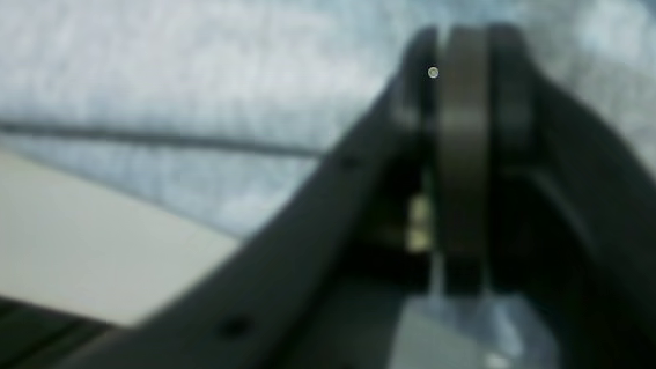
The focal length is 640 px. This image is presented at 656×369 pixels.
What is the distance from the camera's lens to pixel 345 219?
0.076m

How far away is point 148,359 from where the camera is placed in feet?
0.204

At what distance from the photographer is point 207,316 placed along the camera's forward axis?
6.6 cm

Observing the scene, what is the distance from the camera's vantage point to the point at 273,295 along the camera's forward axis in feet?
0.222
